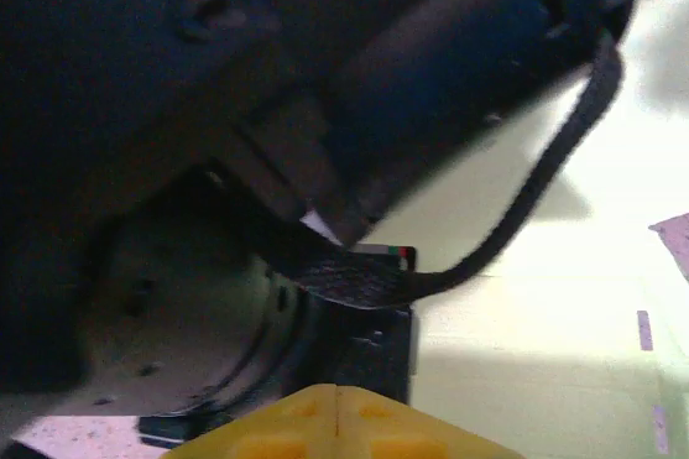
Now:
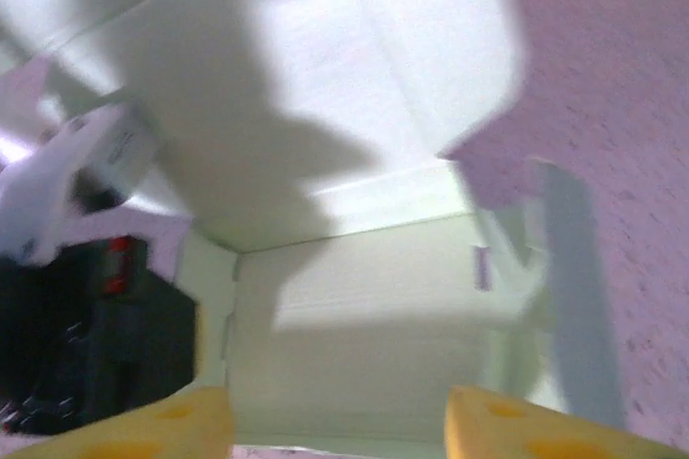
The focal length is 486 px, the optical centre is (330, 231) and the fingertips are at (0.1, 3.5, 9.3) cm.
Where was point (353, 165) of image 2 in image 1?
[565, 215]
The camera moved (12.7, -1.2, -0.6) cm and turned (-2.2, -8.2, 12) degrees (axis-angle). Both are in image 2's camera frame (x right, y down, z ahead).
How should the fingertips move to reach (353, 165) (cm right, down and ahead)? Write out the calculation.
In image 1: (565, 215)
Lens distortion: small
With the camera's turn undone = (565, 215) rotated by (2.2, 8.2, -12) degrees = (647, 134)
Shift in x = 647 - 353 = 294 px
Pixels from centre = 647 - 330 = 317 px
Depth = (focal length · move right - pixels from centre · move ahead) / shift = (486 · 12.7 - 317 · (-0.6)) / 294 = (6172.2 - (-190.2)) / 294 = 6362.4 / 294 = 21.6 cm
Right of the camera = (x - centre x) · depth / focal length = (353 - 330) · 21.6 / 486 = 1.0 cm
Down from the camera = (y - centre y) · depth / focal length = (165 - 231) · 21.6 / 486 = -2.9 cm
From the fingertips = (right, down, depth) - fingertips = (1.0, -2.9, 21.6) - (0.1, 3.5, 9.3) = (0.9, -6.4, 12.3) cm
Between the fingers? no
